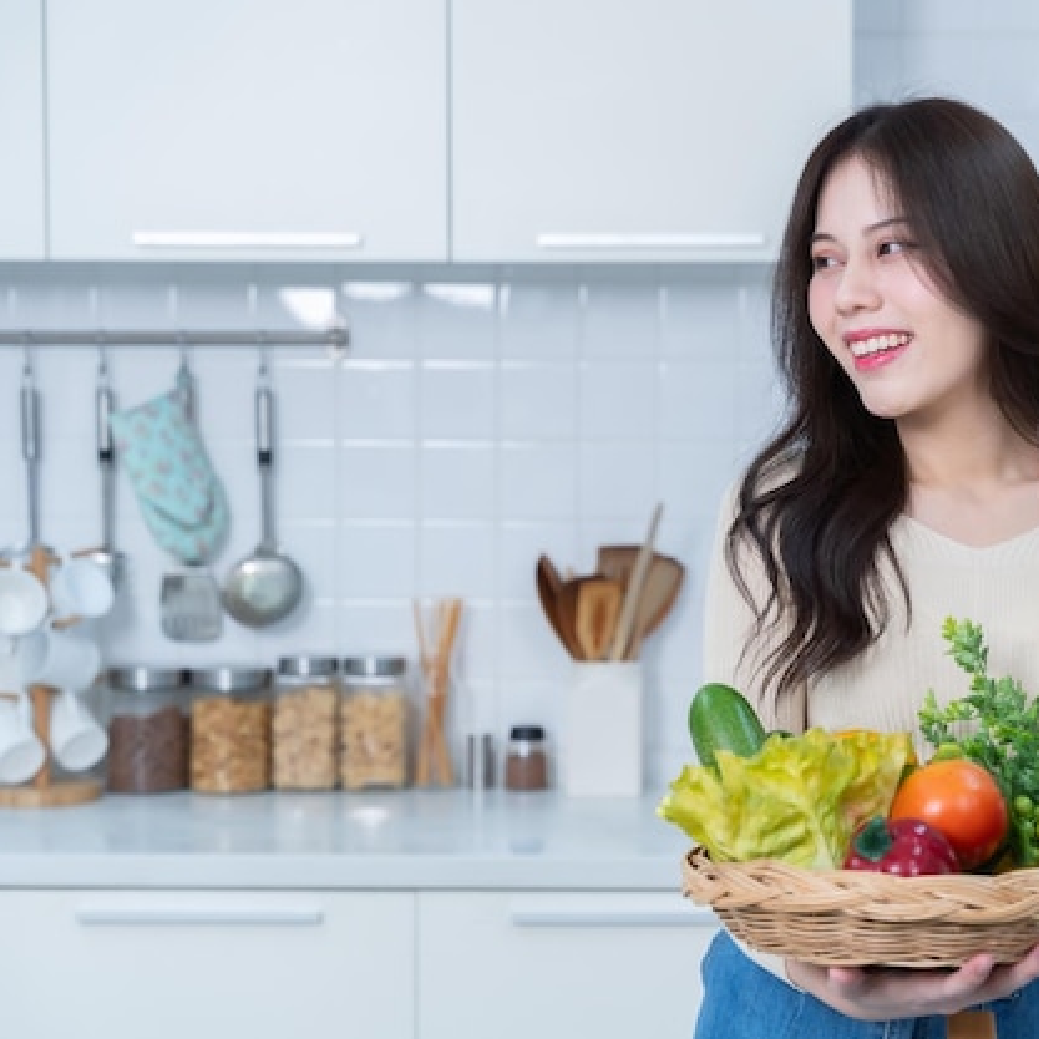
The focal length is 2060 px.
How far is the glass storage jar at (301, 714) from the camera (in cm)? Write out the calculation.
Edge pixels: (305, 654), (304, 791)
Actual size ≈ 20.8 cm
Size in the image = √((305 − 304)² + (791 − 654)²) = 137 px
Distance from the camera = focal length × actual size ÷ size in the image = 2060 × 20.8 ÷ 137 = 312.8 cm
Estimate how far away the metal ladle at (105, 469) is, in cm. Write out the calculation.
Edge pixels: (100, 350), (100, 565)
Actual size ≈ 33.7 cm
Size in the image = 565 − 350 = 215 px
Distance from the camera = focal length × actual size ÷ size in the image = 2060 × 33.7 ÷ 215 = 322.9 cm
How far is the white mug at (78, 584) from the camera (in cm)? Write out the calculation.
Edge pixels: (50, 589), (114, 589)
Actual size ≈ 9.7 cm
Size in the image = 114 − 50 = 64 px
Distance from the camera = focal length × actual size ÷ size in the image = 2060 × 9.7 ÷ 64 = 312.2 cm
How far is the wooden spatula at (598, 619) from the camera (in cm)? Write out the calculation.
Edge pixels: (602, 577), (591, 661)
Actual size ≈ 12.8 cm
Size in the image = √((602 − 591)² + (661 − 577)²) = 85 px
Distance from the camera = focal length × actual size ÷ size in the image = 2060 × 12.8 ÷ 85 = 310.2 cm
